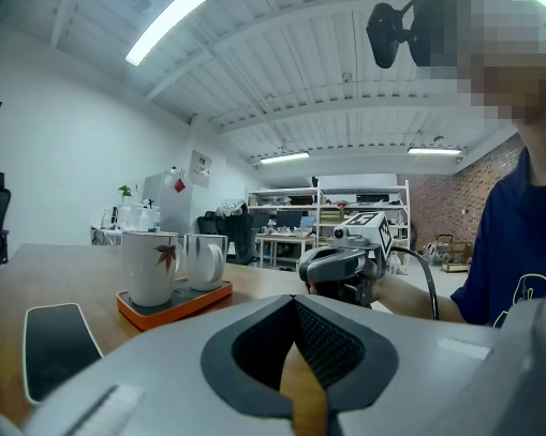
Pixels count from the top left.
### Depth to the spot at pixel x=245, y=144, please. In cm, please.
380.9 cm

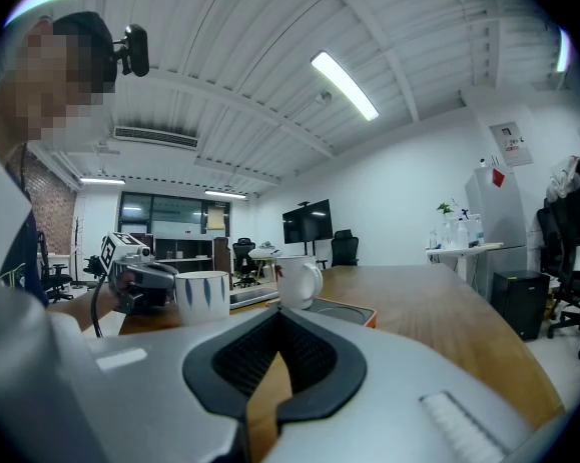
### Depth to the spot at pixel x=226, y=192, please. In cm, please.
404.0 cm

